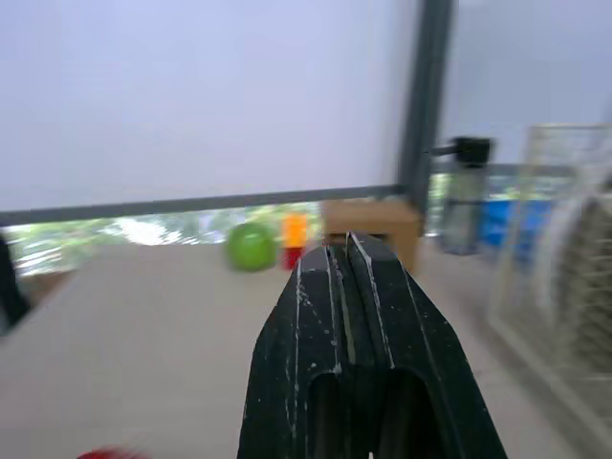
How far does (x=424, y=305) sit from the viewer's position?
0.068 m

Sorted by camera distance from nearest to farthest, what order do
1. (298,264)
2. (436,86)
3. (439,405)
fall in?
(439,405) < (298,264) < (436,86)

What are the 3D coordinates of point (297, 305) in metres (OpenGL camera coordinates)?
(-0.002, -0.013, -0.066)

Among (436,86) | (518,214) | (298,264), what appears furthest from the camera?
(436,86)

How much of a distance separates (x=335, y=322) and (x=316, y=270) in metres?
0.014

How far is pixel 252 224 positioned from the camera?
1.885ft

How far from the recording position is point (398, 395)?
0.060 m

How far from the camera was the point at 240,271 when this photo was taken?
0.583 m

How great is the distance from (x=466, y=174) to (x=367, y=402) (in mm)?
609

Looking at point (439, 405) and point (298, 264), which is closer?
point (439, 405)

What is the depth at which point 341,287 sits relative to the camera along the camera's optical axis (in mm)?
76

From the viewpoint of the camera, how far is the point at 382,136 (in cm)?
77.5

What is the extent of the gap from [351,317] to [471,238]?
23.73 inches

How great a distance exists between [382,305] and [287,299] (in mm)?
17

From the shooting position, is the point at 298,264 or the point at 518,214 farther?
the point at 518,214

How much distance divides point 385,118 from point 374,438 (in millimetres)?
763

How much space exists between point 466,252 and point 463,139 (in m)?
0.185

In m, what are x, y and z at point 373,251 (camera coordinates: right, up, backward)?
(0.013, -0.004, -0.080)

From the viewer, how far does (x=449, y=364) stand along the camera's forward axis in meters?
0.060

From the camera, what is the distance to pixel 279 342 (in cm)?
6.1

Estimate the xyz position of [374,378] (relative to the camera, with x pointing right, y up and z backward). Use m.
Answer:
(0.010, -0.023, -0.061)

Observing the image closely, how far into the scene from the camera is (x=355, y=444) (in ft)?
0.207
